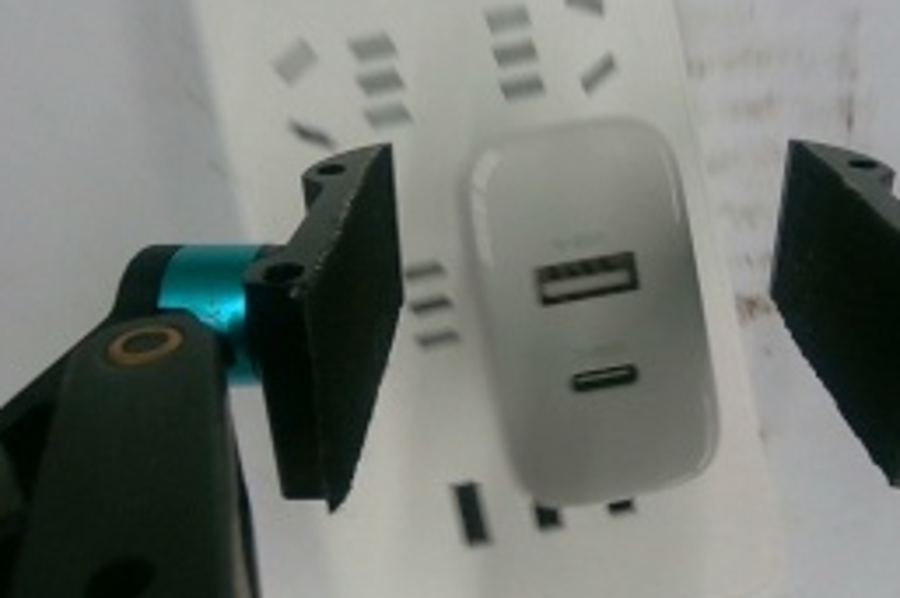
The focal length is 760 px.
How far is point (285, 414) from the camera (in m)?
0.079
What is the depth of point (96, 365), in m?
0.070
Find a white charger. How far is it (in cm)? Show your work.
Location: (576, 218)
Edges: (561, 128), (623, 497)
Size in the image = √((623 − 561)² + (497 − 128)²) = 374 px
Real size ≈ 7.0 cm
Depth = focal length × real size / size in the image = 760 × 7.0 / 374 = 14.2 cm
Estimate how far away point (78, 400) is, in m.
0.065
